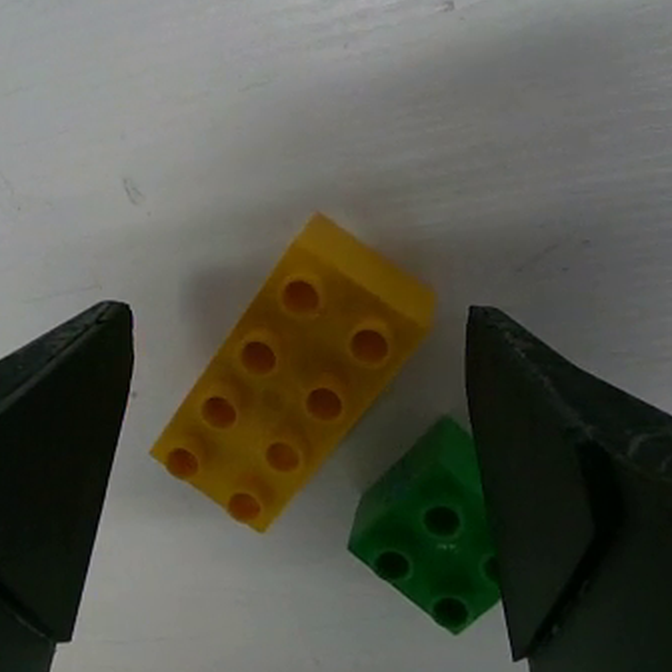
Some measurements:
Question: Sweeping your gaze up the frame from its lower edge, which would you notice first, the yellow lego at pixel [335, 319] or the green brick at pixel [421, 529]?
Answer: the green brick

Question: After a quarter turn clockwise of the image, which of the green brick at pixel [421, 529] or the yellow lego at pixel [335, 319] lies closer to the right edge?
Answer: the yellow lego

